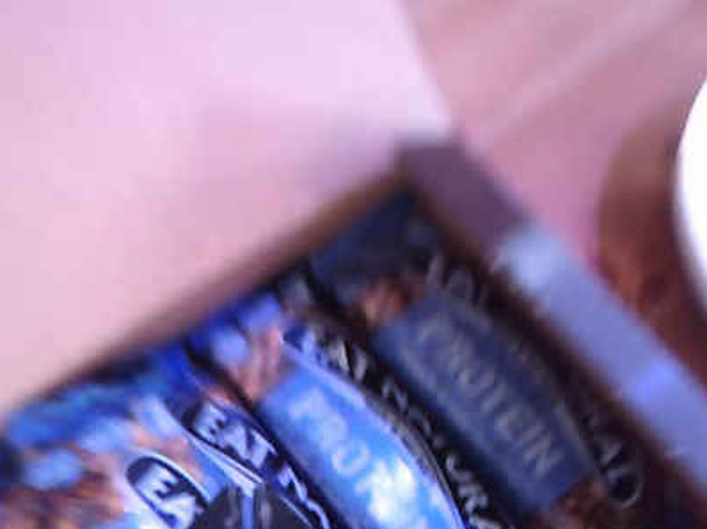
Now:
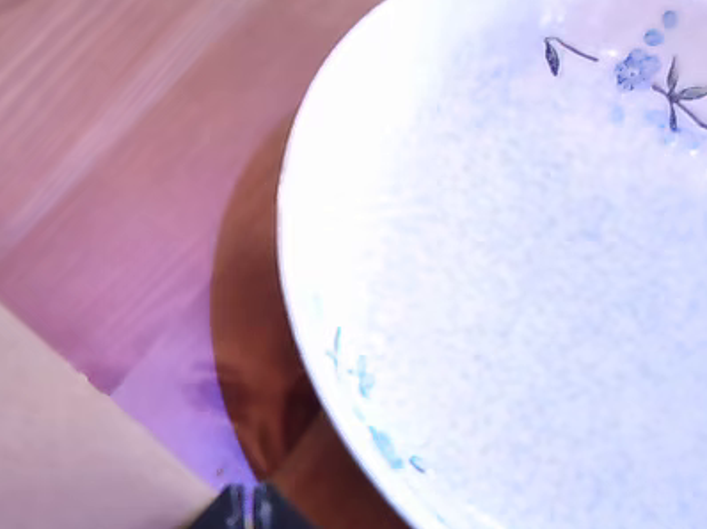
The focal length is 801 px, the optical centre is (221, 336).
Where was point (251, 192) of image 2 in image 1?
[629, 149]
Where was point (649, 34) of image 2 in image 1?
out of view
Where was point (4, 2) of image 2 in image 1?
[477, 2]
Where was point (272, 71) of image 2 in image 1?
[648, 76]
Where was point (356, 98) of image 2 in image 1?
out of view
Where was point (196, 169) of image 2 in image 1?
[593, 128]
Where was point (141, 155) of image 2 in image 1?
[558, 112]
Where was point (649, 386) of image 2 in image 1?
out of view
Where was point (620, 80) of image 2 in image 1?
out of view
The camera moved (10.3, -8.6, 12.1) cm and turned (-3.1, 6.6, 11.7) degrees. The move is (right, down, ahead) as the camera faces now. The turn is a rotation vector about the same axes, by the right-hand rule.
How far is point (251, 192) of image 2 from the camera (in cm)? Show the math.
In image 1: (629, 149)
Lens distortion: small
Corrected for the turn = (629, 149) rotated by (3.1, -6.6, -11.7) degrees = (477, 45)
Disparity in x = 477 - 251 = 226 px
Pixels from centre = 477 - 221 = 256 px
Depth = (focal length * move right - pixels from centre * move ahead) / disparity = (801 * 10.3 - 256 * 12.1) / 226 = (8250.3 - 3097.6) / 226 = 5152.7 / 226 = 22.8 cm
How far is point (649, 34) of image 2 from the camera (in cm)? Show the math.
In image 1: out of view, so can't triangulate
Depth: about 24.6 cm
